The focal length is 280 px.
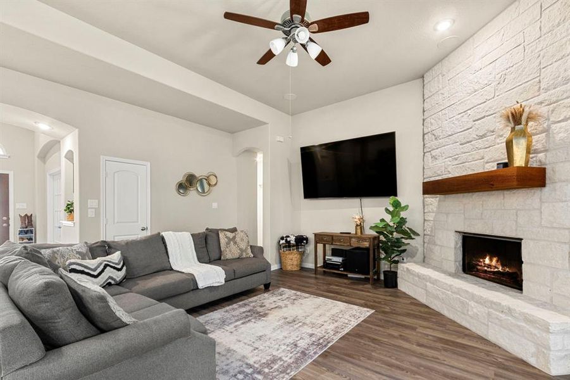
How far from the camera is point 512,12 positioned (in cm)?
275

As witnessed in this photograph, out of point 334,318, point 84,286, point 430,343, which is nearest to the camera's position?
point 84,286

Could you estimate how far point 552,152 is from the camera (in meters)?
2.40

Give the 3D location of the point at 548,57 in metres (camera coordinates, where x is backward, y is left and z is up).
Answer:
(-2.44, -2.26, 1.14)

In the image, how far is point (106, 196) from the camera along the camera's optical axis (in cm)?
423

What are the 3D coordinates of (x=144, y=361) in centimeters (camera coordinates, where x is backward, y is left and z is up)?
(-138, 68, -83)

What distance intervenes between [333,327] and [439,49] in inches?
138

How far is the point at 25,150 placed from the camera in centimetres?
638

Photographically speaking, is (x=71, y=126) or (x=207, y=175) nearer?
(x=71, y=126)

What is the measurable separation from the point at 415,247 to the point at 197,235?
321cm

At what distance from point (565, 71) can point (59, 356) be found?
3.76 meters

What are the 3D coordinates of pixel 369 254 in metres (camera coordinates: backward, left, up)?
(-4.29, -1.28, -0.97)

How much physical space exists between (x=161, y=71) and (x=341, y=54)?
2.31 metres

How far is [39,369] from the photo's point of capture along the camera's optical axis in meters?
1.08

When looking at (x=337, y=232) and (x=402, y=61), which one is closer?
(x=402, y=61)

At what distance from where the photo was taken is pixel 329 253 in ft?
17.4

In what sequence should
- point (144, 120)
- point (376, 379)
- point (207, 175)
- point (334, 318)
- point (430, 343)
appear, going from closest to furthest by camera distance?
1. point (376, 379)
2. point (430, 343)
3. point (334, 318)
4. point (144, 120)
5. point (207, 175)

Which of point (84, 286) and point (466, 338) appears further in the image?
point (466, 338)

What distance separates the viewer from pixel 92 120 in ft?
13.4

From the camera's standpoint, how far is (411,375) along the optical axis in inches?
80.8

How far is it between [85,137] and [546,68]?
5334mm

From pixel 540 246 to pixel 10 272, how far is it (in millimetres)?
3871

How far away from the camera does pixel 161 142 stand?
4.91 metres
